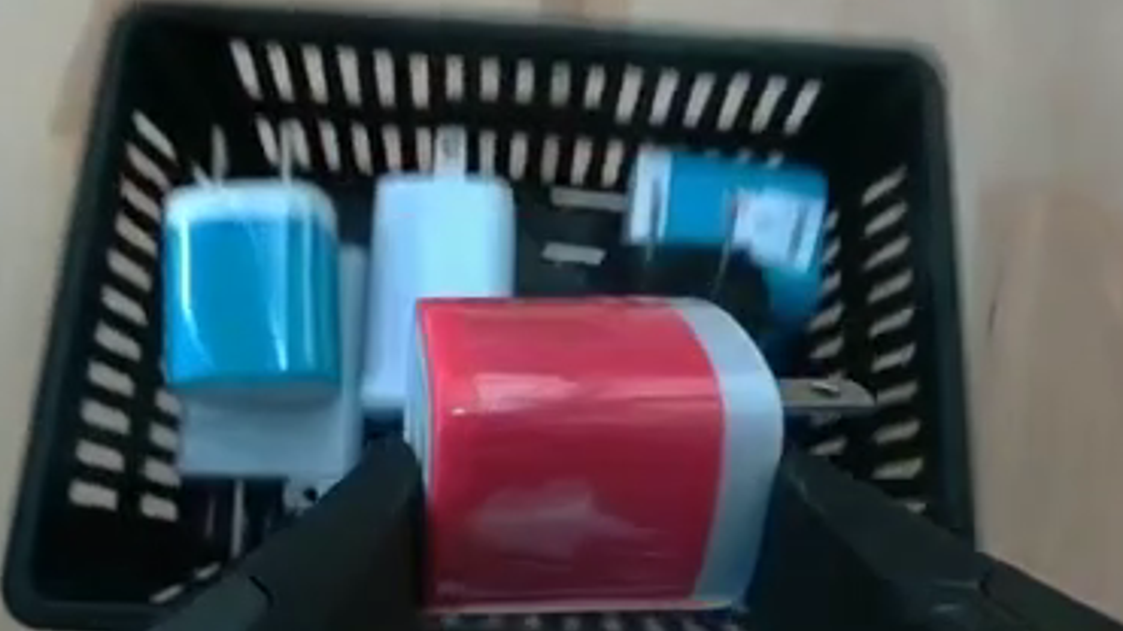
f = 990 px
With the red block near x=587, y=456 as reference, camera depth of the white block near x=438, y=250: farther.
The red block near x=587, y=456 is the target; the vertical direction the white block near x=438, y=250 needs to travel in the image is down.
